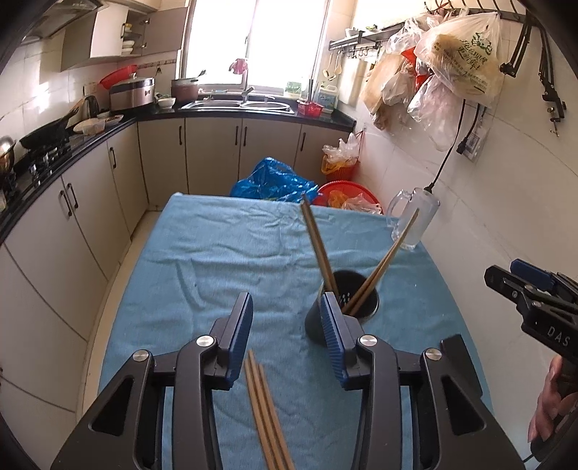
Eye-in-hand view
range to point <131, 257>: 1170 millimeters.
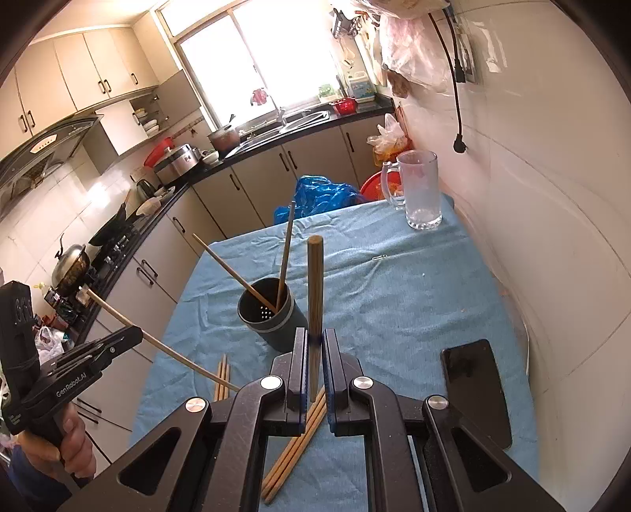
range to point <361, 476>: 208 millimeters.
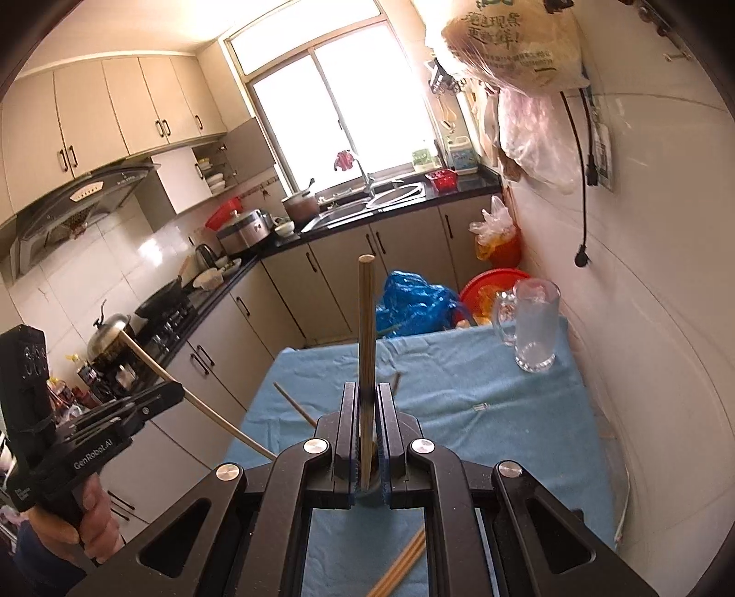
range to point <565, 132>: 343 millimeters.
